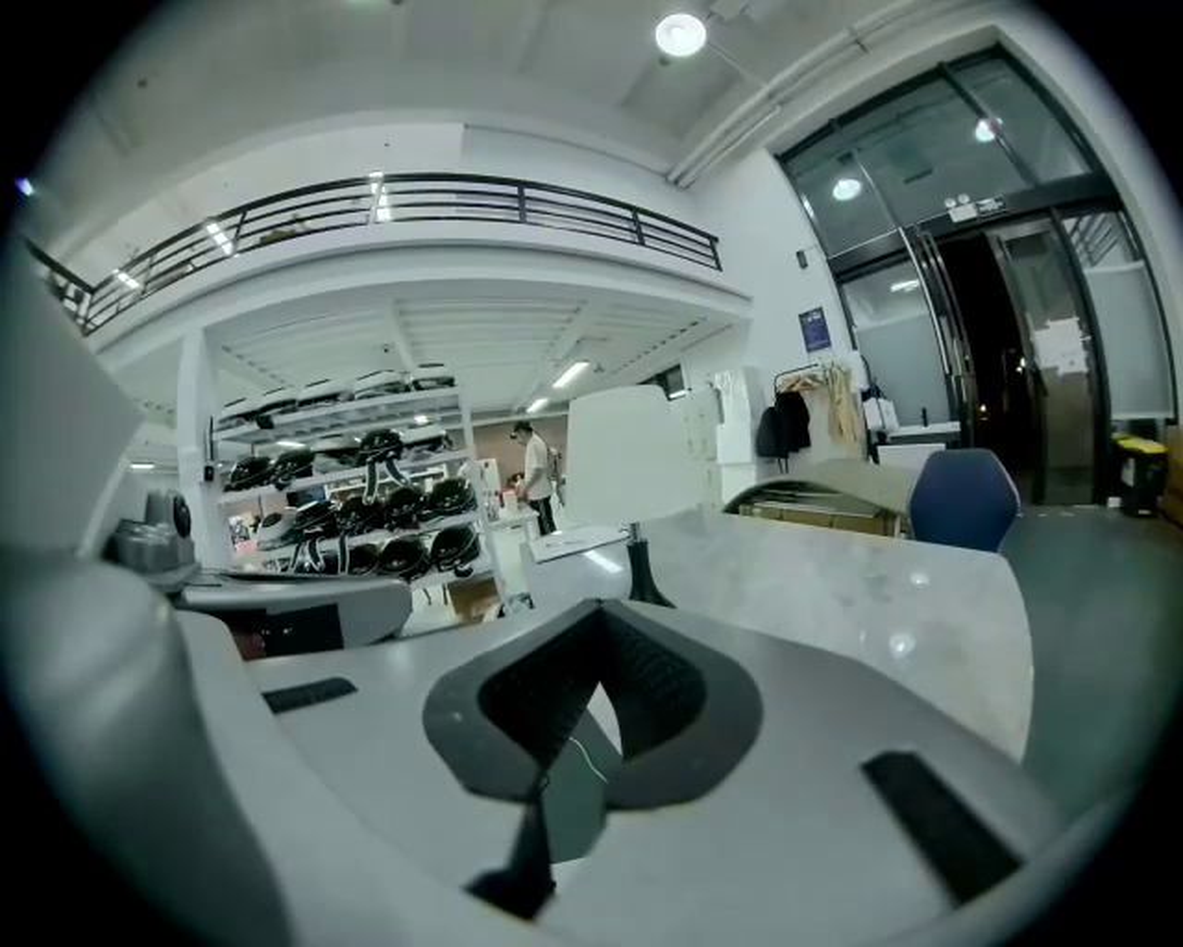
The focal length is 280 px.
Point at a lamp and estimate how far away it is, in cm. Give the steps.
Position in the image: (631, 472)
Edges: (568, 495), (699, 495)
Size in pixels = 699 - 568 = 131 px
Physical size ≈ 18.0 cm
Depth = focal length * physical size / size in pixels = 280 * 18.0 / 131 = 38.5 cm
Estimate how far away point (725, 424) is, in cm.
326.7
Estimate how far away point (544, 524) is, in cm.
317.8
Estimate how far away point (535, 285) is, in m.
1.942
